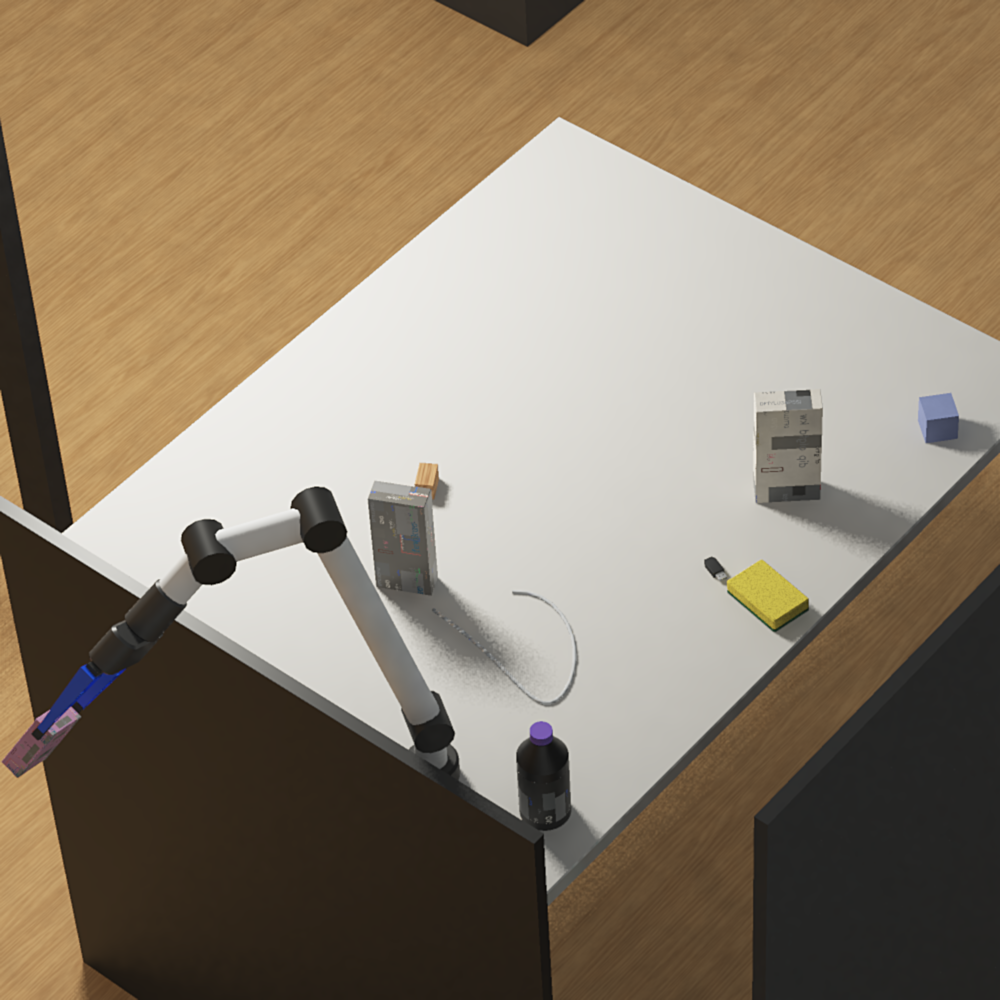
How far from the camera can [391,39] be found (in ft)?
24.607

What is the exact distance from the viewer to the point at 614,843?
240.27 inches

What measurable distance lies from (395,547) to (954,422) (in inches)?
32.63

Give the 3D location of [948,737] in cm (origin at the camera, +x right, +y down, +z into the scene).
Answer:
(55.5, 29.4, 471.9)

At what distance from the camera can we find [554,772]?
489.3 centimetres

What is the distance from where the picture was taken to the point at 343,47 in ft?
24.573

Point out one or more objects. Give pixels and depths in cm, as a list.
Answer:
- bottle (543, 779): 489.7 cm

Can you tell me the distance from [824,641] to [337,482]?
125.8cm

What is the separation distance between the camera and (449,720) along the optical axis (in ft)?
16.231

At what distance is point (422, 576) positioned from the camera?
5239 millimetres

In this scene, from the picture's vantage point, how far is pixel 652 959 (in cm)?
594.3

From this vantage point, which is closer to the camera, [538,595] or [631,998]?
[538,595]

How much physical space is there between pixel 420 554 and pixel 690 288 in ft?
2.352

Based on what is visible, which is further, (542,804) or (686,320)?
(686,320)

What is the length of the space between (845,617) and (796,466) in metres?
1.145

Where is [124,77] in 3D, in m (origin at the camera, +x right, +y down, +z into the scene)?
(-0.734, -0.826, 7.455)

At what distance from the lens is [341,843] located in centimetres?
513.6

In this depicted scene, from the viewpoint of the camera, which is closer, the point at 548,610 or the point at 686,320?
the point at 548,610
